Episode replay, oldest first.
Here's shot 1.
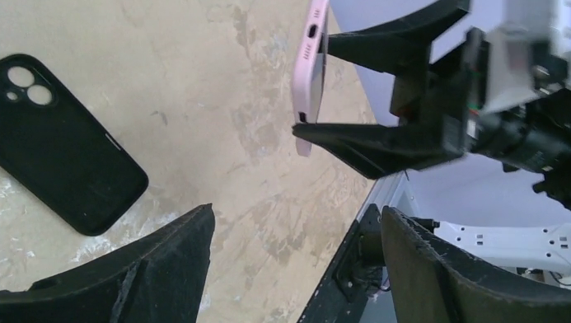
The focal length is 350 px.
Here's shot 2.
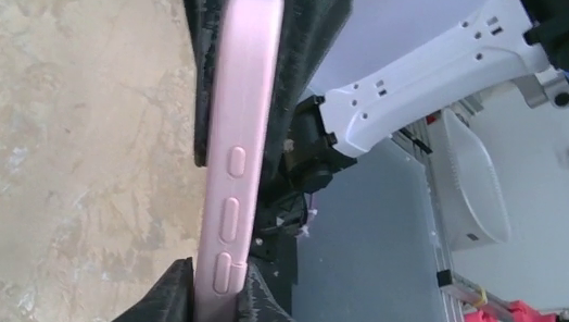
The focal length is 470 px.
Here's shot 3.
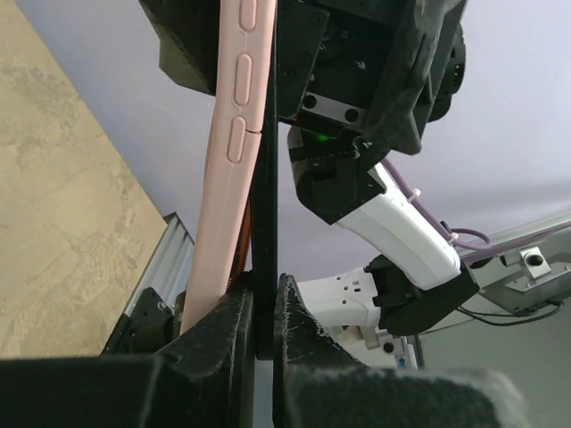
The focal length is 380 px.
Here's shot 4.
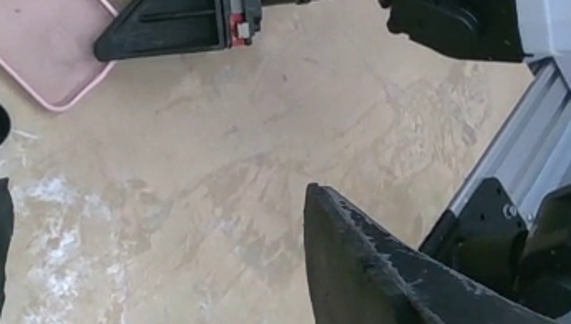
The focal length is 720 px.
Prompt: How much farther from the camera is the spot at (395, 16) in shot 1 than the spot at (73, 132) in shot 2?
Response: 24.6 centimetres

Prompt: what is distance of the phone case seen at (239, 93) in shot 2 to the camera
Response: 9.9 centimetres

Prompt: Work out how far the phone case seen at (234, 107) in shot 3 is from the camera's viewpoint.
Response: 10.0 centimetres

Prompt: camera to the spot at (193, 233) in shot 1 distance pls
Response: 12.5 centimetres

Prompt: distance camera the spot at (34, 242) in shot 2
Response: 36.1 centimetres

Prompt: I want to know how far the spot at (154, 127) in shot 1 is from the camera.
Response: 38.4 centimetres

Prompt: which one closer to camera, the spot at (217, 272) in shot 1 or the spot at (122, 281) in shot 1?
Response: the spot at (122, 281) in shot 1

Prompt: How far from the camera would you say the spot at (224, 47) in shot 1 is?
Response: 47.6 centimetres

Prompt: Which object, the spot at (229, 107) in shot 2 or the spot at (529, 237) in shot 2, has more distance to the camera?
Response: the spot at (529, 237) in shot 2

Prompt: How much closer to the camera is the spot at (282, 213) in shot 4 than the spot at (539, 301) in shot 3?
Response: 8.5 centimetres

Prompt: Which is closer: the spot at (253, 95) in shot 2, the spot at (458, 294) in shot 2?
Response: the spot at (253, 95) in shot 2

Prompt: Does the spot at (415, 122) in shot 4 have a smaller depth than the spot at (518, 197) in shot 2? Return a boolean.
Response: true

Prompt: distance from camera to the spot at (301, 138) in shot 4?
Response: 57.7 centimetres

